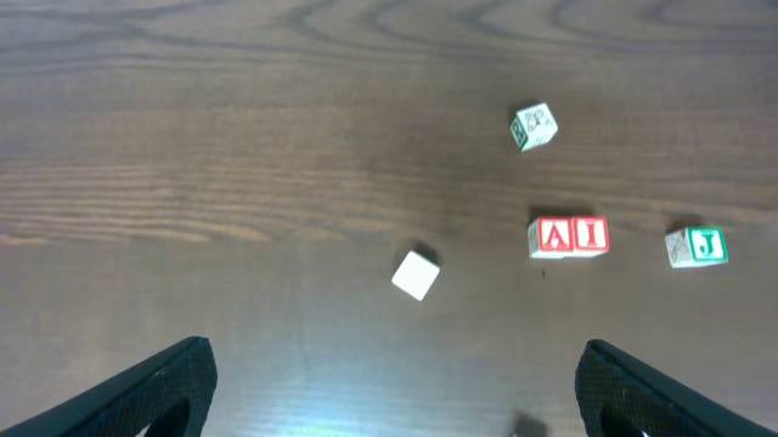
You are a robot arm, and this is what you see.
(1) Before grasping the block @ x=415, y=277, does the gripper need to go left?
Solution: No
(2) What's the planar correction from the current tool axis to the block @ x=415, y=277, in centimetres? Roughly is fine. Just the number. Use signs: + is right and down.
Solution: 2, 12
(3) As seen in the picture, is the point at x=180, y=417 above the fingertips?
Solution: No
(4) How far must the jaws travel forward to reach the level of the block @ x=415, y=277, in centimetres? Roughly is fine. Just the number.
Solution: 21
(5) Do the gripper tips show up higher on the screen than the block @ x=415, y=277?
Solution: No
